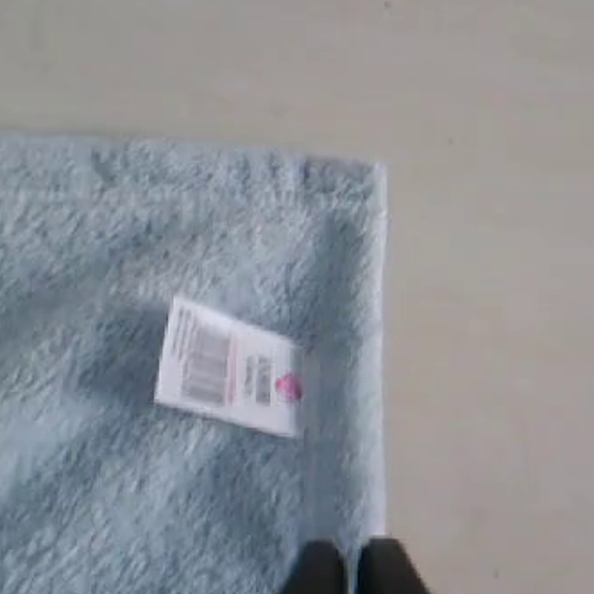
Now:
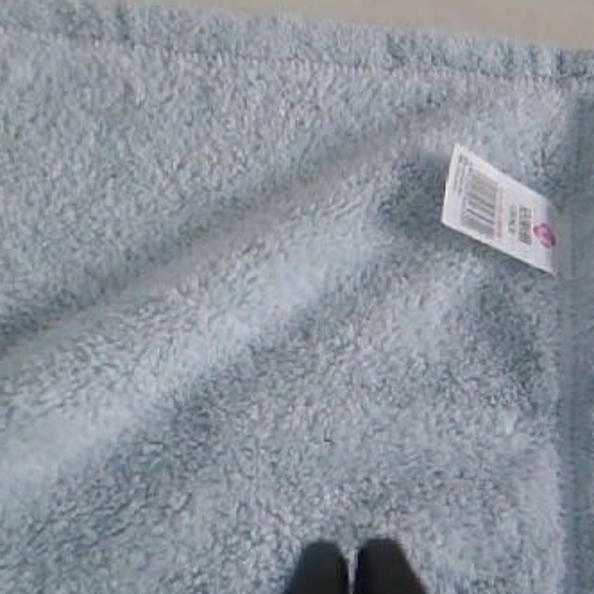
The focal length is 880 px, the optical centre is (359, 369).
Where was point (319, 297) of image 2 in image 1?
[10, 490]
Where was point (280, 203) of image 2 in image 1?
out of view
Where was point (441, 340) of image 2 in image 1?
[165, 528]
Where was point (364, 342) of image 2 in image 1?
[66, 545]
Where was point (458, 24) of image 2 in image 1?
[185, 130]
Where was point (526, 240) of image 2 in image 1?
[265, 399]
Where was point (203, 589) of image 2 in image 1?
out of view
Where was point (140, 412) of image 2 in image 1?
out of view
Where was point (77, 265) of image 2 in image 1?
out of view
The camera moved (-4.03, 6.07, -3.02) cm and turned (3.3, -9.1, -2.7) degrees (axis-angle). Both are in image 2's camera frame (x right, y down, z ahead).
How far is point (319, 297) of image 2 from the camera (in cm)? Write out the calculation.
In image 1: (10, 490)
Lens distortion: small
With the camera's turn undone = (10, 490) rotated by (-3.3, 9.1, 2.7) degrees = (155, 522)
Disparity in y = 522 - 297 = 225 px
Pixels from centre = 522 - 369 = 153 px
Depth = (focal length * move down - pixels from centre * move ahead) / disparity = (880 * 6.07 - 153 * (-3.02)) / 225 = (5341.6 - (-462.06)) / 225 = 5803.66 / 225 = 25.8 cm
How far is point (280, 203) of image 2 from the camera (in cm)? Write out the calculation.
In image 1: out of view, so can't triangulate
Estimated depth ~ 26.6 cm
